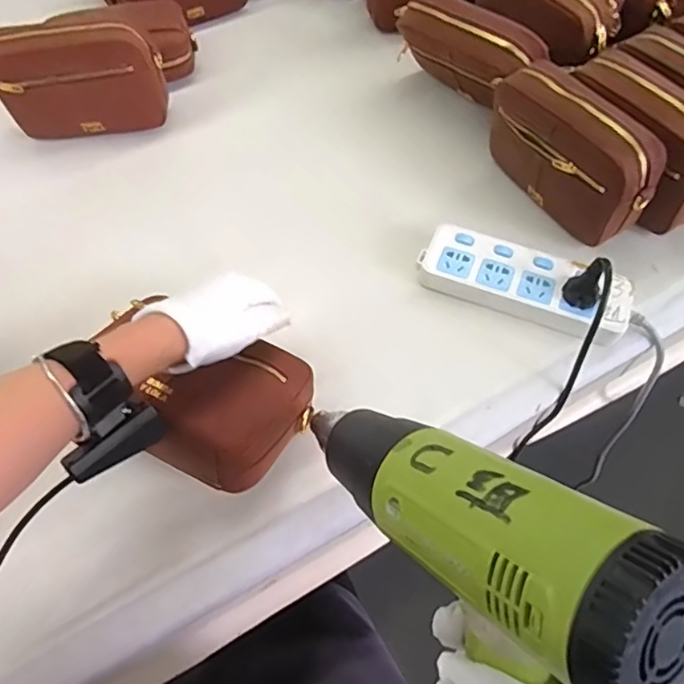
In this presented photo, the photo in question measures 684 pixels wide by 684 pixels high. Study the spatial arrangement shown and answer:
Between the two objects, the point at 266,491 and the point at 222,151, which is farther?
the point at 222,151

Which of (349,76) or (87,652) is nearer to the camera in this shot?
(87,652)

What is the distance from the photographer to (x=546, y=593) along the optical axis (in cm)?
20.7

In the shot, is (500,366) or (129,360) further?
(500,366)

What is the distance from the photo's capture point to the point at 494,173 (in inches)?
27.55

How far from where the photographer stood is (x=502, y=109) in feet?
1.97

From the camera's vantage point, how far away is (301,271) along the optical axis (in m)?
0.60

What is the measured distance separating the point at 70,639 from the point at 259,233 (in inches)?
16.65

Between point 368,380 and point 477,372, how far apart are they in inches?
4.31

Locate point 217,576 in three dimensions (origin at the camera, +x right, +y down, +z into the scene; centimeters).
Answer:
(-10.1, 18.9, 44.6)

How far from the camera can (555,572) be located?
207mm

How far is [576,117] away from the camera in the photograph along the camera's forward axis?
1.775 ft

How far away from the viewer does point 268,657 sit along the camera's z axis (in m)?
0.59

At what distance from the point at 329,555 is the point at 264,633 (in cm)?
14.6

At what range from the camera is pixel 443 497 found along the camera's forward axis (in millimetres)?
265

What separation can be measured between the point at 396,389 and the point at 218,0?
2.584ft

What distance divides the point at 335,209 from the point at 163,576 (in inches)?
16.56

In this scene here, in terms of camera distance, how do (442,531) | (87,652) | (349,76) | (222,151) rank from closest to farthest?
(442,531), (87,652), (222,151), (349,76)

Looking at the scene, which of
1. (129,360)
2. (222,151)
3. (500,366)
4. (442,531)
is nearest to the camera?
(442,531)

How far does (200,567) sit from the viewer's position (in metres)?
0.45

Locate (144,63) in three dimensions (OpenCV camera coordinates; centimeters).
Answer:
(-23.0, -32.4, 64.4)

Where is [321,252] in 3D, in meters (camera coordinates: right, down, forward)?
(-0.023, -0.099, 0.613)

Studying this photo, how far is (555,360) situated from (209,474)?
332 millimetres
